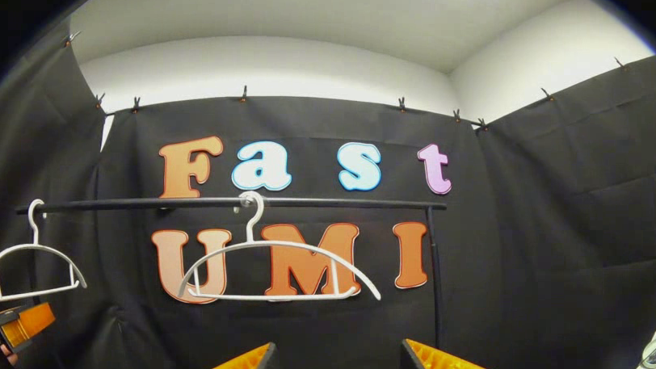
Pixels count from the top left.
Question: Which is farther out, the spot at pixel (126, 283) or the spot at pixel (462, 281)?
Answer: the spot at pixel (462, 281)

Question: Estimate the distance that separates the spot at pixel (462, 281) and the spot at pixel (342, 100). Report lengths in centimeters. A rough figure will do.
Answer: 118 centimetres

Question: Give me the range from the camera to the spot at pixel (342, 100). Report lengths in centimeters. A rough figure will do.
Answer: 128 centimetres

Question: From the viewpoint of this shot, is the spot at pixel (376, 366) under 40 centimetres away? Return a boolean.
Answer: false

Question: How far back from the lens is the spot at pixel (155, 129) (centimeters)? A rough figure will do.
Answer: 100 centimetres

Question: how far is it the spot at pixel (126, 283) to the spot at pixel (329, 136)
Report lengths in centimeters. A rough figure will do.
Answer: 112 centimetres

